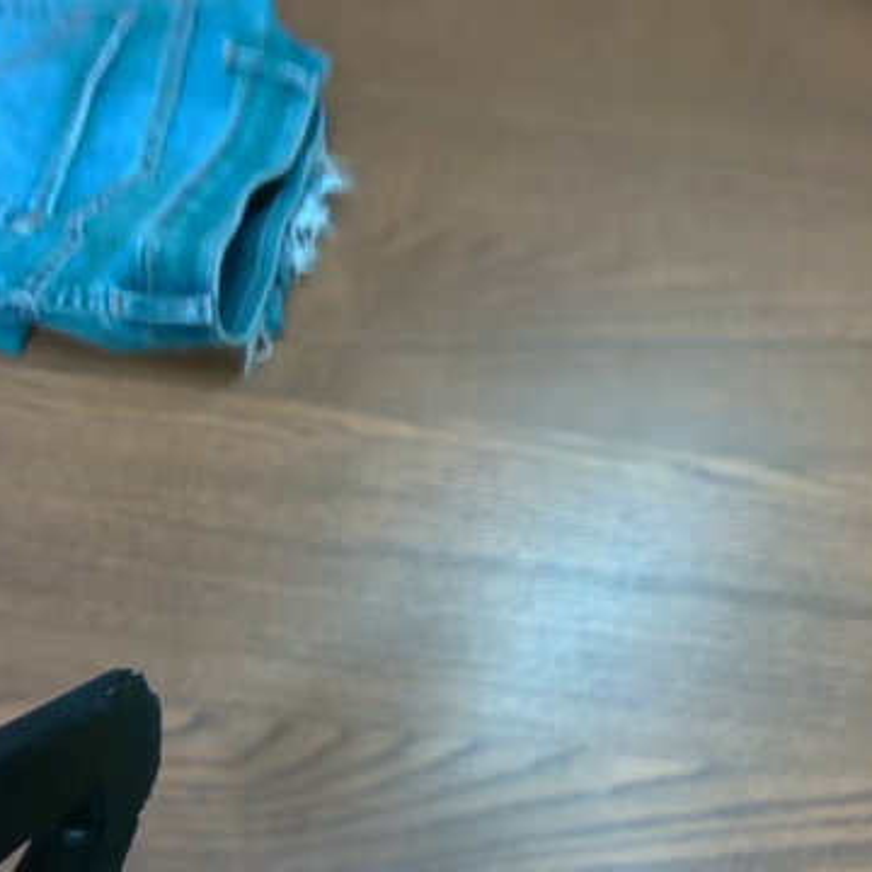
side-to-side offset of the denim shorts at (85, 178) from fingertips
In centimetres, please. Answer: For the denim shorts at (85, 178): 23.2 centimetres left.
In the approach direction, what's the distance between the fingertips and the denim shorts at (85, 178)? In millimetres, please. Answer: 346 millimetres in the pointing direction.
